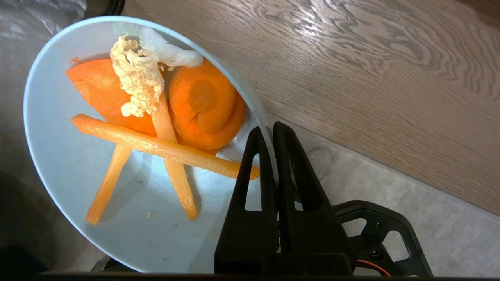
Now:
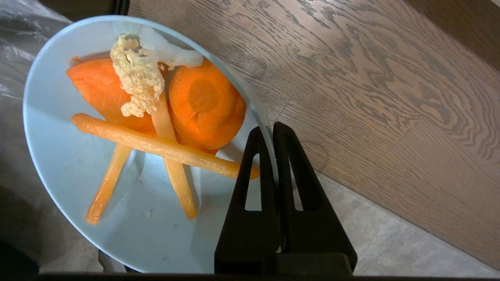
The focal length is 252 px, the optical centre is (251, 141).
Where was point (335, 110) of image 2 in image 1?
[310, 62]
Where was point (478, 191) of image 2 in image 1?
[480, 132]
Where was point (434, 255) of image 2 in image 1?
[457, 221]
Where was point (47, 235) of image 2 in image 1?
[62, 236]
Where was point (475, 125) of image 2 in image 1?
[450, 57]
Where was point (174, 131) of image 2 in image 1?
moved
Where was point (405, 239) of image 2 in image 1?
[418, 203]
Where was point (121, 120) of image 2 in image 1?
moved
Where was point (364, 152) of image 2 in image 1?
[348, 102]
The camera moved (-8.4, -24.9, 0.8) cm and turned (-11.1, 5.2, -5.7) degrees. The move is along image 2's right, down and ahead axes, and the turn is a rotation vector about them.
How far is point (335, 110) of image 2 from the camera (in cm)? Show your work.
In image 1: (310, 62)
Lens distortion: small
Corrected for the turn = (310, 62) rotated by (11.1, -5.2, 5.7) degrees = (301, 12)
Disparity in y = 12 - 110 = -98 px
Pixels from centre = 12 - 141 = -129 px
Depth = (focal length * move down - pixels from centre * move ahead) / disparity = (252 * (-24.9) - (-129) * 0.8) / (-98) = (-6274.8 - (-103.2)) / (-98) = -6171.6 / (-98) = 63.0 cm
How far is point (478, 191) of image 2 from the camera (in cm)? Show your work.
In image 1: (480, 132)
Lens distortion: small
Corrected for the turn = (480, 132) rotated by (11.1, -5.2, 5.7) degrees = (447, 105)
Disparity in y = 105 - 191 = -86 px
Pixels from centre = 105 - 141 = -36 px
Depth = (focal length * move down - pixels from centre * move ahead) / disparity = (252 * (-24.9) - (-36) * 0.8) / (-86) = (-6274.8 - (-28.8)) / (-86) = -6246 / (-86) = 72.6 cm
